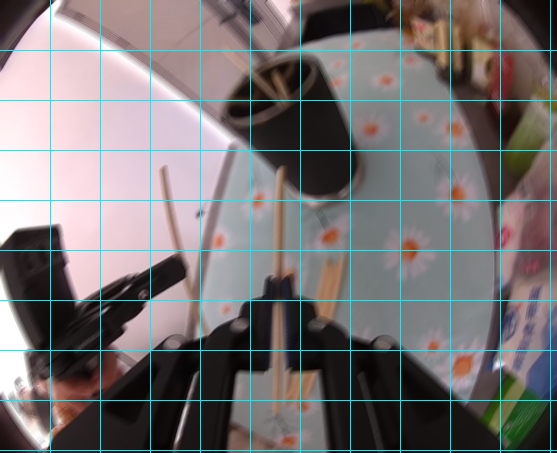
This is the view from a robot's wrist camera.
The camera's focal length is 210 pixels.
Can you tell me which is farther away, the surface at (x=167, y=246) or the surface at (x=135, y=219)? The surface at (x=167, y=246)
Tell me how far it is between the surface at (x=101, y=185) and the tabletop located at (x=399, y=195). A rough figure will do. ~139 cm
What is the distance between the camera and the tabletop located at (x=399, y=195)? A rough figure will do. ~23 cm
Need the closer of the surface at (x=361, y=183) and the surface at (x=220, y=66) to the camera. The surface at (x=361, y=183)
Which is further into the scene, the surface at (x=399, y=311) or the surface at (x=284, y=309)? The surface at (x=399, y=311)
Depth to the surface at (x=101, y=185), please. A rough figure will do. ~92 cm
